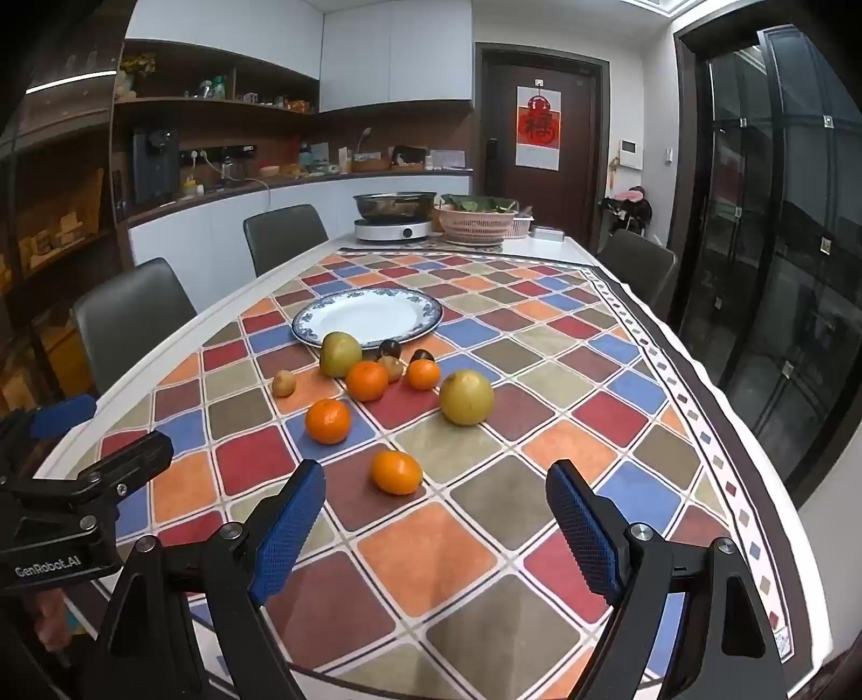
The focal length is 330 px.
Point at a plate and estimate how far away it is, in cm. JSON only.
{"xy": [375, 314], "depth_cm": 48.7}
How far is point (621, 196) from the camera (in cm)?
179.8
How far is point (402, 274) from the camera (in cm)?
66.8
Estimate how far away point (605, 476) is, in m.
0.241
